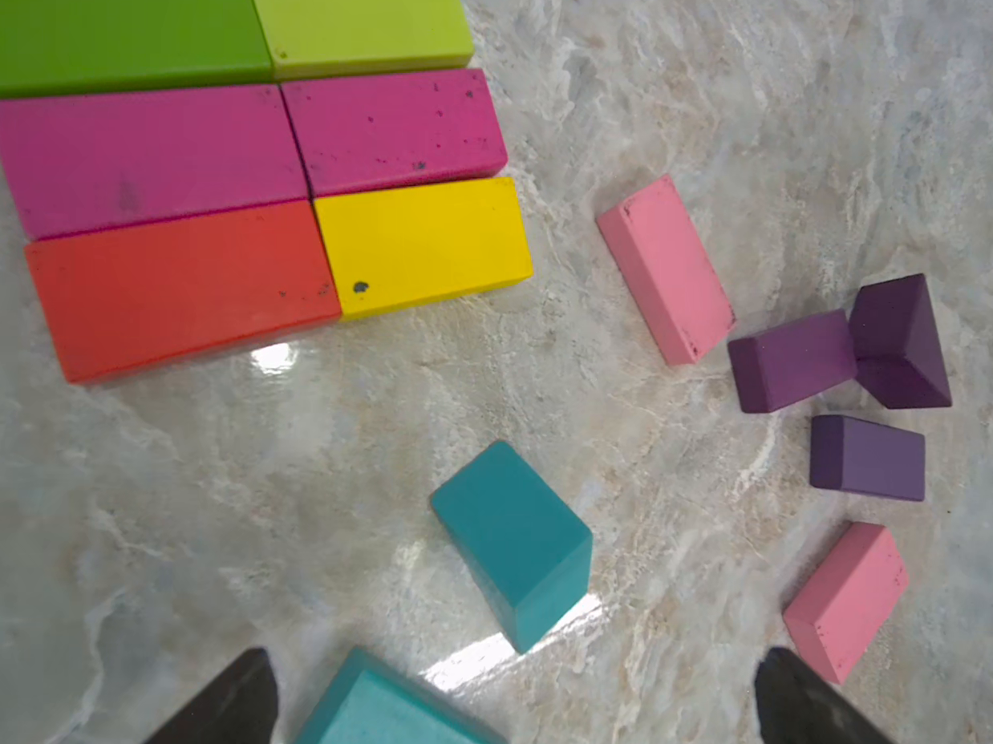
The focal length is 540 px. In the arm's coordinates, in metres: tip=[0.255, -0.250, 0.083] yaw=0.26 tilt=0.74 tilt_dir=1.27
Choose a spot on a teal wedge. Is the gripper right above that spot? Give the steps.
Teal wedge: pixel (512, 541)
Going straight down, the gripper lands at: (414, 578)
Offset right in the image ~ 0.022 m
Offset up in the image ~ 0.011 m
Image right, in the arm's axes = (cos(yaw), sin(yaw)) = (cos(0.26), sin(0.26)) = (0.966, 0.257)
Image up, in the arm's axes = (-sin(yaw), cos(yaw)) = (-0.257, 0.966)
Move = offset right * image right + offset up * image up = 0.022 * (0.966, 0.257) + 0.011 * (-0.257, 0.966) = (0.018, 0.016) m
Target = tip + move = (0.255, -0.250) + (0.018, 0.016) = (0.273, -0.234) m
Length of the move = sqrt(0.018**2 + 0.016**2) = 0.024 m
Lined up (within 0.02 m)? 0.024 >= 0.02, so no
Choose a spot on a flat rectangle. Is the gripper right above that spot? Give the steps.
Flat rectangle: pixel (261, 150)
Going straight down, the gripper lands at: (414, 578)
Offset right in the image ~ -0.047 m
Offset up in the image ~ 0.106 m
Image right, in the arm's axes = (cos(yaw), sin(yaw)) = (cos(0.26), sin(0.26)) = (0.966, 0.257)
Image up, in the arm's axes = (-sin(yaw), cos(yaw)) = (-0.257, 0.966)
Move = offset right * image right + offset up * image up = -0.047 * (0.966, 0.257) + 0.106 * (-0.257, 0.966) = (-0.073, 0.090) m
Target = tip + move = (0.255, -0.250) + (-0.073, 0.090) = (0.182, -0.160) m
Length of the move = sqrt((-0.073)**2 + 0.090**2) = 0.116 m
Lined up (within 0.02 m)? 0.116 >= 0.02, so no
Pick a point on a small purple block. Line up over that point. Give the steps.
Small purple block: pixel (864, 457)
Going straight down, the gripper lands at: (414, 578)
Offset right in the image ~ 0.190 m
Offset up in the image ~ 0.030 m
Image right, in the arm's axes = (cos(yaw), sin(yaw)) = (cos(0.26), sin(0.26)) = (0.966, 0.257)
Image up, in the arm's axes = (-sin(yaw), cos(yaw)) = (-0.257, 0.966)
Move = offset right * image right + offset up * image up = 0.190 * (0.966, 0.257) + 0.030 * (-0.257, 0.966) = (0.176, 0.078) m
Target = tip + move = (0.255, -0.250) + (0.176, 0.078) = (0.431, -0.172) m
Length of the move = sqrt(0.176**2 + 0.078**2) = 0.193 m
Lined up already (within 0.02 m)? 0.193 >= 0.02, so no
